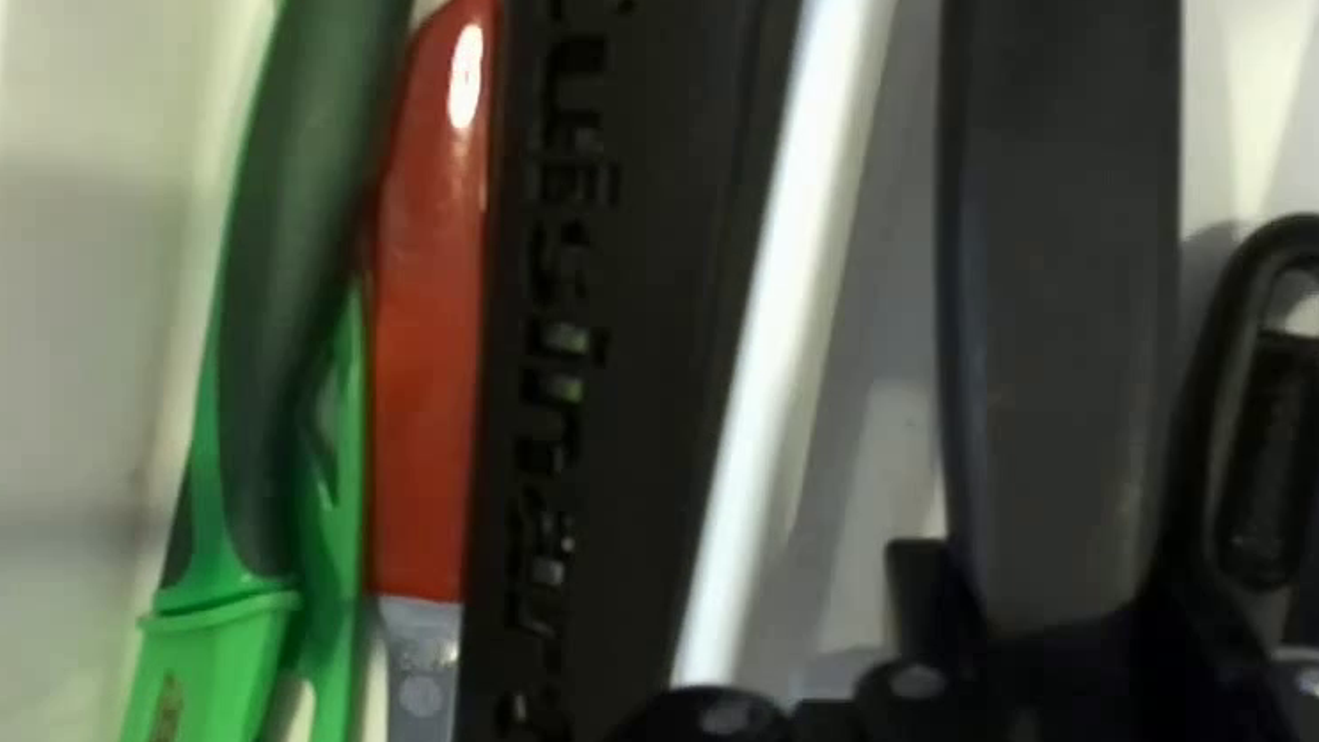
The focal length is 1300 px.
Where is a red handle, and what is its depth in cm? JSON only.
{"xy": [428, 258], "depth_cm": 18.4}
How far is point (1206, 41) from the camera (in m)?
0.184
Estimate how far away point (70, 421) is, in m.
0.170
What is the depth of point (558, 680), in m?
0.182
